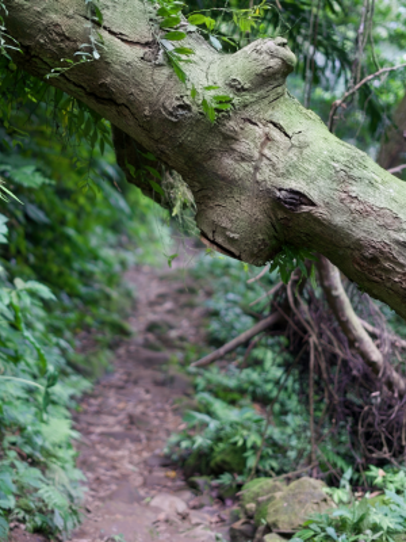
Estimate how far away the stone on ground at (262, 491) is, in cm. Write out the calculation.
Endpoints: (240, 505), (283, 481)
Real size ≈ 33.2 cm
Size in pixels = √((283 − 240)² + (505 − 481)²) = 49 px
Focal length ≈ 530 px
Distance from the camera = focal length × real size ÷ size in pixels = 530 × 33.2 ÷ 49 = 359.1 cm
